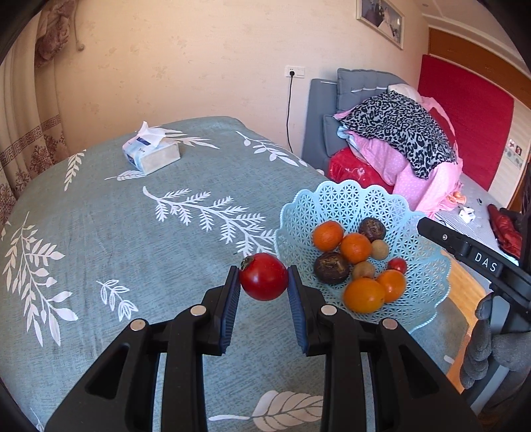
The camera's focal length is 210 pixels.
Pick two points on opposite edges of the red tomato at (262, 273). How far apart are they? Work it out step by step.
Physical span ≈ 2.9 cm
Opposite edges: (255, 253), (272, 300)
Span in pixels = √((272 - 255)² + (300 - 253)²) = 50 px
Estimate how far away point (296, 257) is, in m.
0.224
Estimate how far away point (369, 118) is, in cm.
120.7
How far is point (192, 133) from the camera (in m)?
0.505
